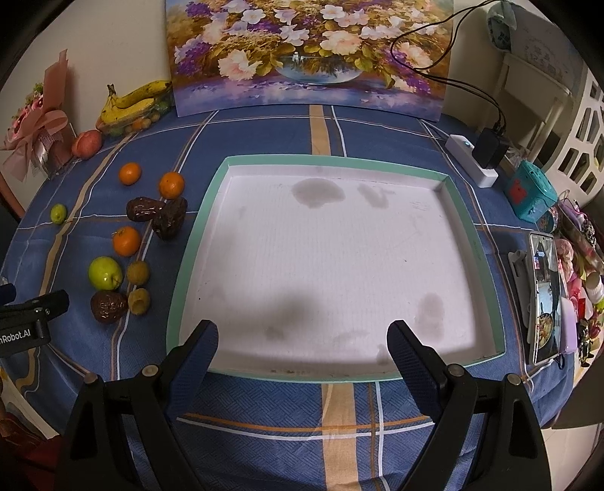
In this image, the depth of pixel (x=473, y=150) is roughly 28.0 centimetres.
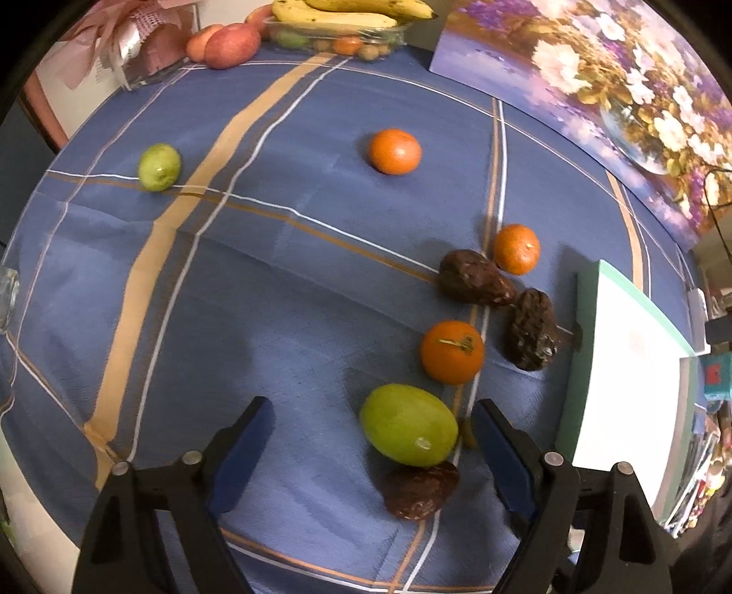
In this image, the depth of pixel (x=343, y=347) is roughly 15.6 centimetres.
